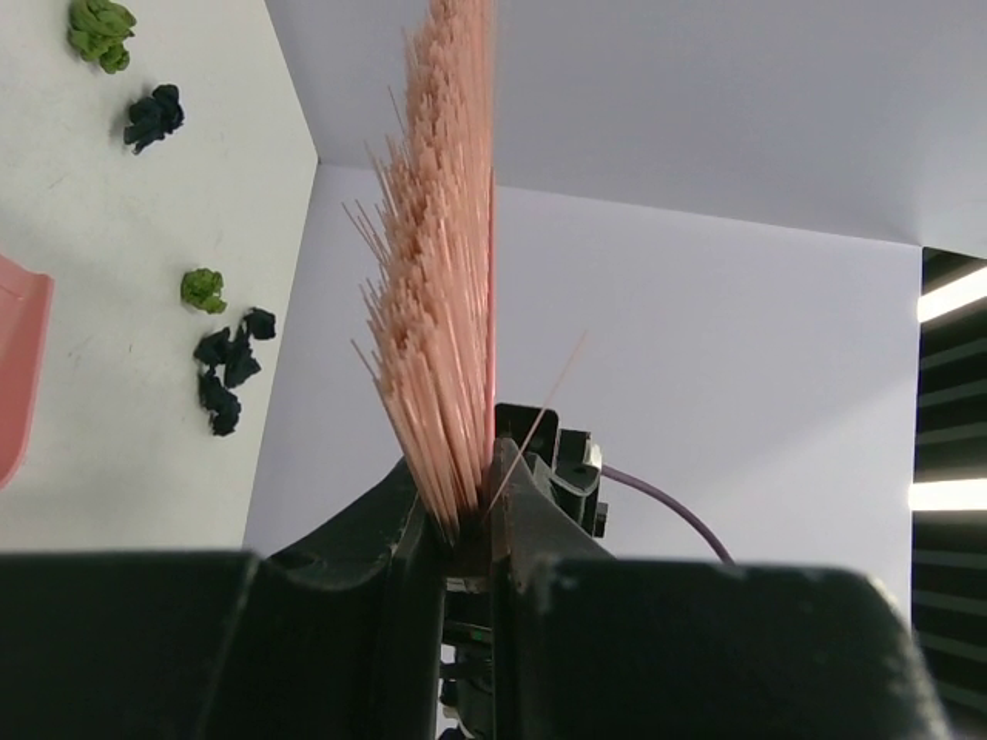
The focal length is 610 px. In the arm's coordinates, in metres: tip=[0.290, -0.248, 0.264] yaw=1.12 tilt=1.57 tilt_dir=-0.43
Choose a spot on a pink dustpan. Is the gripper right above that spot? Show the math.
Pink dustpan: at (25, 292)
Going straight down, the gripper lands: left of the picture
Gap right in the picture ≈ -0.115 m (measured parallel to the ground, though from here the point appears right of the landing spot)
Gap up in the picture ≈ -0.155 m
Picture right, in the arm's axes = (cos(yaw), sin(yaw)) = (cos(1.12), sin(1.12)) = (0.436, 0.900)
Picture up, in the arm's axes = (-sin(yaw), cos(yaw)) = (-0.900, 0.436)
Move = gap right × picture right + gap up × picture up = -0.115 × (0.436, 0.900) + (-0.155) × (-0.900, 0.436) = (0.089, -0.171) m
Goal = tip + move = (0.290, -0.248) + (0.089, -0.171) = (0.379, -0.419) m
Length of the move = √(0.089² + (-0.171)²) = 0.193 m
Lined up (within 0.02 m)? 0.193 ≥ 0.02, so no
